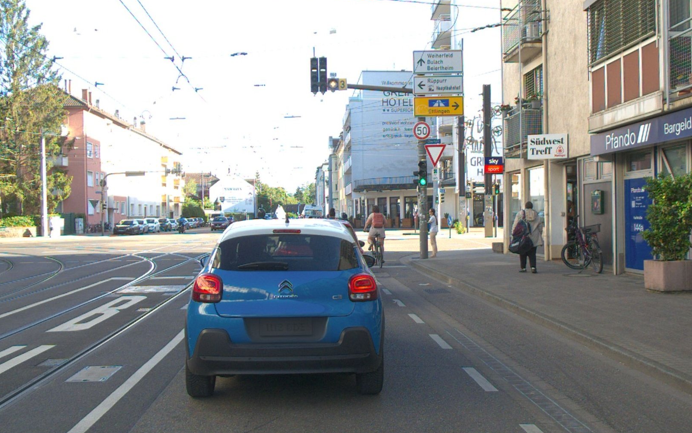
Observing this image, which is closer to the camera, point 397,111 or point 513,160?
point 513,160

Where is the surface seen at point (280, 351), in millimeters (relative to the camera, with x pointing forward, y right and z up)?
(5483, -516, -1017)

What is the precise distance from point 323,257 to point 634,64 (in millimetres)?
9529

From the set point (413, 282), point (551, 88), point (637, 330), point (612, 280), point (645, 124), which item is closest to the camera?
point (637, 330)

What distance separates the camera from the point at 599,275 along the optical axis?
1435 cm

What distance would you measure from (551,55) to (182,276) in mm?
11253

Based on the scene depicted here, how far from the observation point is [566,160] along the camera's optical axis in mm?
17997

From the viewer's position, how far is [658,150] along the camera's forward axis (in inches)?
522

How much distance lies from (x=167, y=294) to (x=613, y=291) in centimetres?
824

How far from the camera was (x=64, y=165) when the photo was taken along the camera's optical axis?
6791 centimetres

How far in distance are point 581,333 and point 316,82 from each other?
1616 centimetres

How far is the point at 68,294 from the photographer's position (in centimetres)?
1386

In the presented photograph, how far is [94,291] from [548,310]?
926 cm

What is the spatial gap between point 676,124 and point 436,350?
6.39m

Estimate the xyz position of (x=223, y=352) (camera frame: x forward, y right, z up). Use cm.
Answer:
(546, -96, -101)

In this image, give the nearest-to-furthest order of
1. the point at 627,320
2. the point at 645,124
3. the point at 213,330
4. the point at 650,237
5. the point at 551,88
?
1. the point at 213,330
2. the point at 627,320
3. the point at 650,237
4. the point at 645,124
5. the point at 551,88

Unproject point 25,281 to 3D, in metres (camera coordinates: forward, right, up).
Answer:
(17.03, -7.81, -1.50)

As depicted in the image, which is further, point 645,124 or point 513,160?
point 513,160

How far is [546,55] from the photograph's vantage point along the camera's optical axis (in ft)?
61.9

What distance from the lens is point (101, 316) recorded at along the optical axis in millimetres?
10619

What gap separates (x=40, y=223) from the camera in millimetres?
59936

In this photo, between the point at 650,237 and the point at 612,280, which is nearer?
the point at 650,237

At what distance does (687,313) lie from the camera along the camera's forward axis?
903 centimetres
